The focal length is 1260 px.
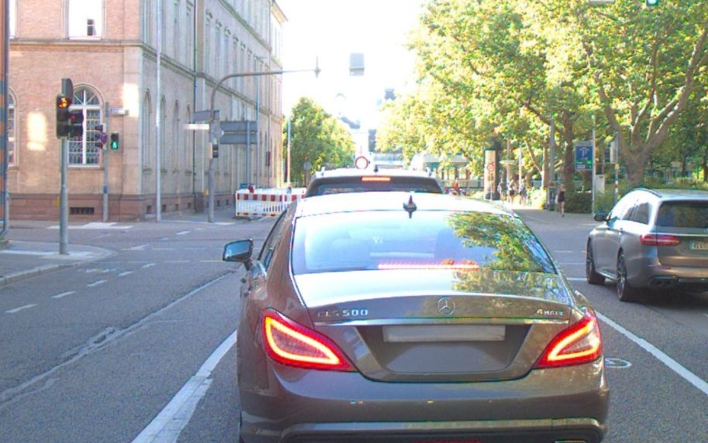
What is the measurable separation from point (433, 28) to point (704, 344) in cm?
5870

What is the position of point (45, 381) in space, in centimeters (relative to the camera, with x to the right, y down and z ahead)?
(-241, 119, 1011)

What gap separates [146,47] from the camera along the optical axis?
44725 mm

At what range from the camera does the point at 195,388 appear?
31.4ft

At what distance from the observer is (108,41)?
44466mm

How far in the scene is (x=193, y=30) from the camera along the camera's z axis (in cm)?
5630

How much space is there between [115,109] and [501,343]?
1566 inches

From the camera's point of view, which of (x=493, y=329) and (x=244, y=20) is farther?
(x=244, y=20)

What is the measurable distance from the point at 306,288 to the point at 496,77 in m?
62.7

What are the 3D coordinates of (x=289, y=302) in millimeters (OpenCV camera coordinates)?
(-287, 342, 5665)

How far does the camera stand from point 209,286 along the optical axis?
62.1 feet

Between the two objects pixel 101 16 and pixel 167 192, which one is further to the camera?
pixel 167 192

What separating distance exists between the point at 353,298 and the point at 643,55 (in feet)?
143

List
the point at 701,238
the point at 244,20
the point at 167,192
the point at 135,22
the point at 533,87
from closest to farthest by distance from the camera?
the point at 701,238, the point at 135,22, the point at 167,192, the point at 533,87, the point at 244,20

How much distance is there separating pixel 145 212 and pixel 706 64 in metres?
28.1

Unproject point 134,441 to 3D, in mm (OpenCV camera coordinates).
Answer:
(-1302, 1249, 7677)

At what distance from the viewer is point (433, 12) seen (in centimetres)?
6967

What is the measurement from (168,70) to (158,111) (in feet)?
8.98

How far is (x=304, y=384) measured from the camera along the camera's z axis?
569 cm

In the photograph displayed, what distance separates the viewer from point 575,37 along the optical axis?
46720mm

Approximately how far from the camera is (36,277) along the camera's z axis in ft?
69.3

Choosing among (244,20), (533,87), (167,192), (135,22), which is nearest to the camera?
(135,22)

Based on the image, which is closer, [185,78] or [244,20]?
[185,78]
